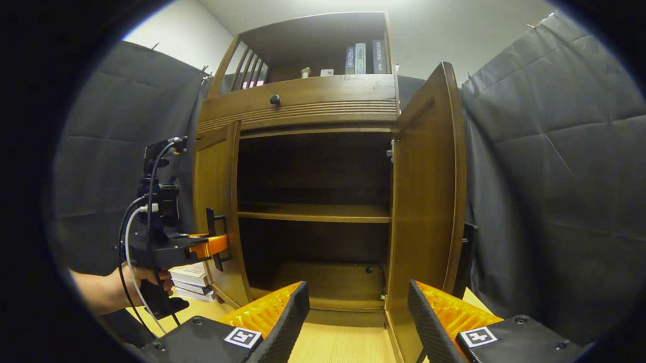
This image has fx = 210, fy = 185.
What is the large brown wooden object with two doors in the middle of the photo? A cabinet
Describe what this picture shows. A gripper with orange fingertips faces a brown wooden cabinet with its doors open and empty shelves inside, while a hand at the left holds another gripper by one door, and dark sheets hang on both sides.
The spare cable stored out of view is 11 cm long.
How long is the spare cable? 11 cm
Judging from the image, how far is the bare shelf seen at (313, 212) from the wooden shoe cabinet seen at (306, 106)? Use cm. ~29.7 cm
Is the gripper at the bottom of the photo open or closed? Open
